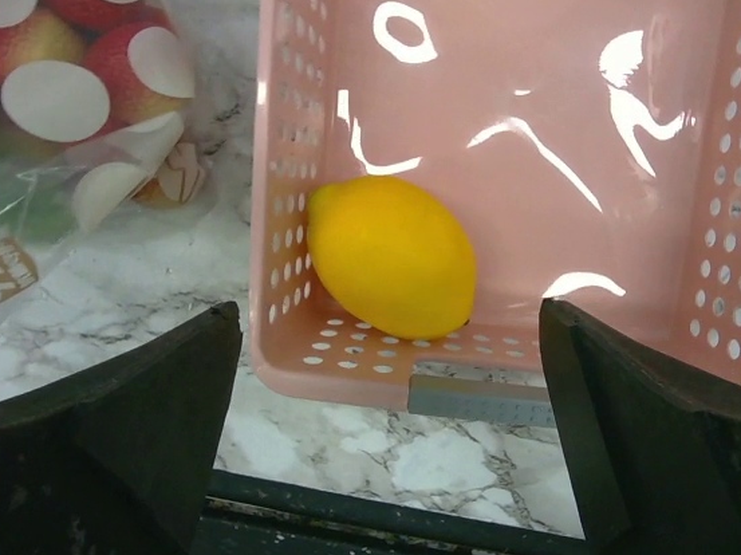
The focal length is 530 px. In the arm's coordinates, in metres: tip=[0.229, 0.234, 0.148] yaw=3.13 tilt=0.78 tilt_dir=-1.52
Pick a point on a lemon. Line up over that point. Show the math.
Lemon: pixel (391, 254)
Where the gripper would land: (412, 279)
Error right in the image ~ -0.008 m
Error up in the image ~ 0.011 m
Image right, in the arm's axes = (cos(yaw), sin(yaw)) = (cos(3.13), sin(3.13)) = (-1.000, 0.012)
Image up, in the arm's axes = (-sin(yaw), cos(yaw)) = (-0.012, -1.000)
Move = error right * image right + error up * image up = -0.008 * (-1.000, 0.012) + 0.011 * (-0.012, -1.000) = (0.008, -0.011) m
Goal = tip + move = (0.229, 0.234) + (0.008, -0.011) = (0.237, 0.223) m
Length of the move = sqrt(0.008**2 + (-0.011)**2) = 0.014 m
Lined up before the move (within 0.02 m)? 0.014 < 0.02, so yes
